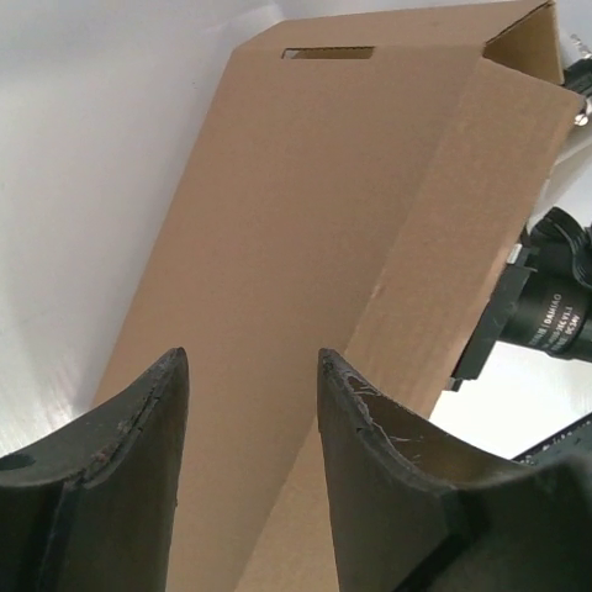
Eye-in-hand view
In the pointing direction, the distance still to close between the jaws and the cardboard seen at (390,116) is 6.5 cm.
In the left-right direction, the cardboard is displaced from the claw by 4.3 cm to the right.
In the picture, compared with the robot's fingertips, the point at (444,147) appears higher.
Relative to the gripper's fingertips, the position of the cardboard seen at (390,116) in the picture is higher.
